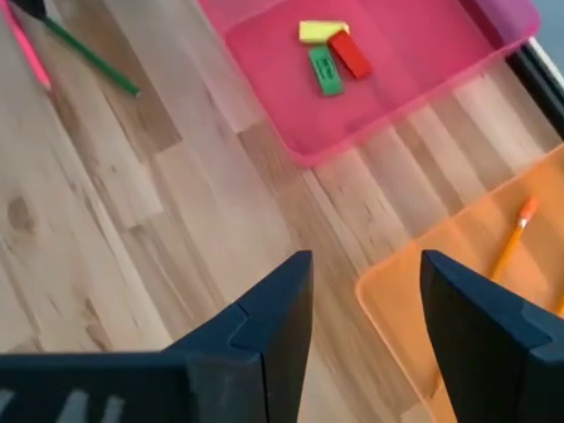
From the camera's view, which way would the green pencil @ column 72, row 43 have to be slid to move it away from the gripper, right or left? left
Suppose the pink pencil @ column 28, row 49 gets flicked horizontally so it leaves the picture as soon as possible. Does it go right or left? left
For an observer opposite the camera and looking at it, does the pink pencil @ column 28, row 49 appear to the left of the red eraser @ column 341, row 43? no
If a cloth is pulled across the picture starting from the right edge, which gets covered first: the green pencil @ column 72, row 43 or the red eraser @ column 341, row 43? the red eraser
